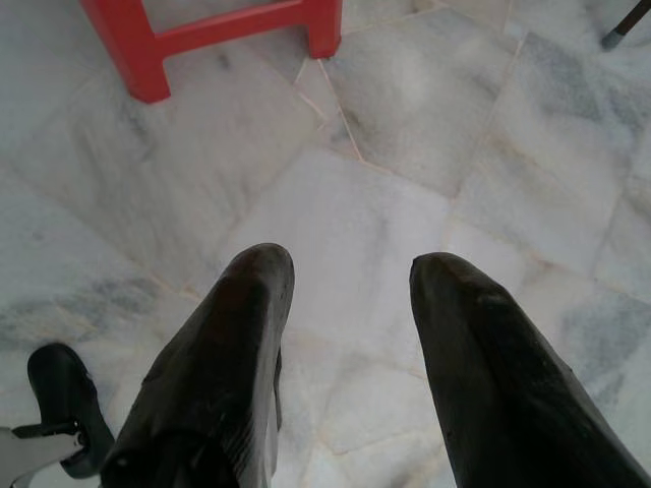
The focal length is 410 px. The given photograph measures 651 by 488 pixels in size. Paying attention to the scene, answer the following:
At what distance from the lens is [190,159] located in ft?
2.105

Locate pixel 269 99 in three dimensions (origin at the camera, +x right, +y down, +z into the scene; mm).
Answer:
(-86, -219, 660)

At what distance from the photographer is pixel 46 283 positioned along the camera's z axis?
60.7 cm

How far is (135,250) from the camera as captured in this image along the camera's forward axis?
2.048 ft

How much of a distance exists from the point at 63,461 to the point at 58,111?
49.0 cm

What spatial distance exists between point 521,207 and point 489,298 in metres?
0.705

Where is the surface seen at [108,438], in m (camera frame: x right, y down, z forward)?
(-0.290, 0.277, 0.550)

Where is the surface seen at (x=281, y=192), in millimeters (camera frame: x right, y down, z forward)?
(-66, -68, 653)

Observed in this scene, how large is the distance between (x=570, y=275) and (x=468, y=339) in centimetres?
75.9

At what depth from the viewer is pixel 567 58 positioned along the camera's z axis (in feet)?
2.405

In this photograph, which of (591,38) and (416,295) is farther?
(591,38)

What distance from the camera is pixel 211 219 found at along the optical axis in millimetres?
639

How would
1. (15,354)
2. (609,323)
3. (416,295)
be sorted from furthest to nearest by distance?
(609,323) → (15,354) → (416,295)

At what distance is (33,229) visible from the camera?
61.1 centimetres

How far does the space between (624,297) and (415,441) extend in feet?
1.472

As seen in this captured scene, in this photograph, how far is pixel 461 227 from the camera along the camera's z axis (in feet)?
2.243

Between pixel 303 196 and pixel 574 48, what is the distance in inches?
22.27

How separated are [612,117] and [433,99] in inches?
13.43

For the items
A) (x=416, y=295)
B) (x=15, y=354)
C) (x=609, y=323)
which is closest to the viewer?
(x=416, y=295)

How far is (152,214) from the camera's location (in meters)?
0.630

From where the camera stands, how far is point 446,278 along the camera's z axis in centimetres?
8.4

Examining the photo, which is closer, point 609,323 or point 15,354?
point 15,354

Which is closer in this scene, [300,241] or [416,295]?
[416,295]
